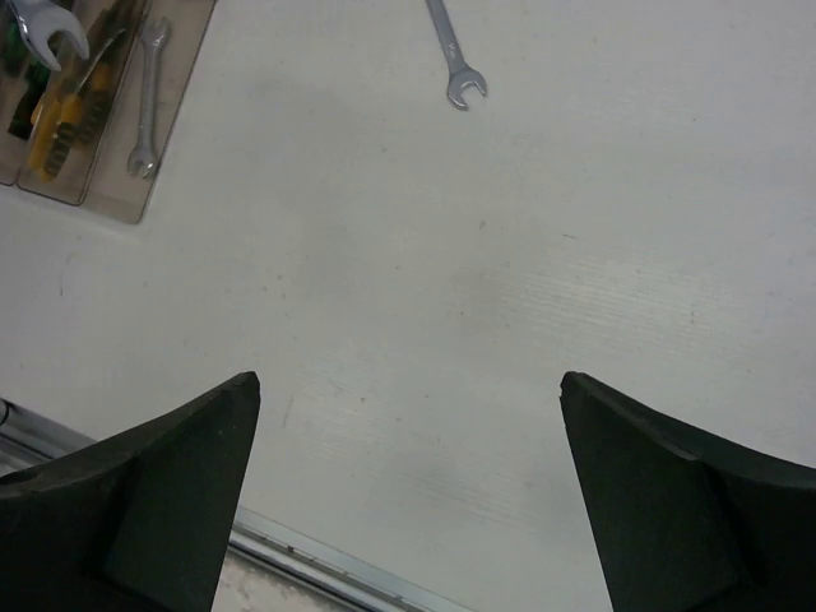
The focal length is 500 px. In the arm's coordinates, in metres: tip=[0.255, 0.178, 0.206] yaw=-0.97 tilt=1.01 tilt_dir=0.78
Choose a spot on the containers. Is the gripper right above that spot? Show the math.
Containers: at (121, 204)
Where the gripper would land: (494, 383)
Offset right in the picture ≈ -0.334 m
Offset up in the picture ≈ 0.164 m
Picture right, in the arm's axes = (cos(yaw), sin(yaw)) = (cos(-0.97), sin(-0.97)) = (0.565, -0.825)
Picture up, in the arm's axes = (-sin(yaw), cos(yaw)) = (0.825, 0.565)
Move = offset right · picture right + offset up · picture up = -0.334 · (0.565, -0.825) + 0.164 · (0.825, 0.565) = (-0.053, 0.368) m
Goal = tip + move = (0.255, 0.178) + (-0.053, 0.368) = (0.202, 0.546) m
Distance to move = √((-0.053)² + 0.368²) = 0.372 m
Lined up (within 0.02 m)? 0.372 ≥ 0.02, so no
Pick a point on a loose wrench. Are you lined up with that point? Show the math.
Loose wrench: at (455, 58)
Where the gripper would land: (494, 383)
Offset right in the picture ≈ -0.020 m
Offset up in the picture ≈ 0.250 m
Picture right, in the arm's axes = (cos(yaw), sin(yaw)) = (cos(-0.97), sin(-0.97)) = (0.565, -0.825)
Picture up, in the arm's axes = (-sin(yaw), cos(yaw)) = (0.825, 0.565)
Move = offset right · picture right + offset up · picture up = -0.020 · (0.565, -0.825) + 0.250 · (0.825, 0.565) = (0.195, 0.158) m
Goal = tip + move = (0.255, 0.178) + (0.195, 0.158) = (0.450, 0.336) m
Distance to move = √(0.195² + 0.158²) = 0.251 m
Lined up (within 0.02 m)? 0.251 ≥ 0.02, so no
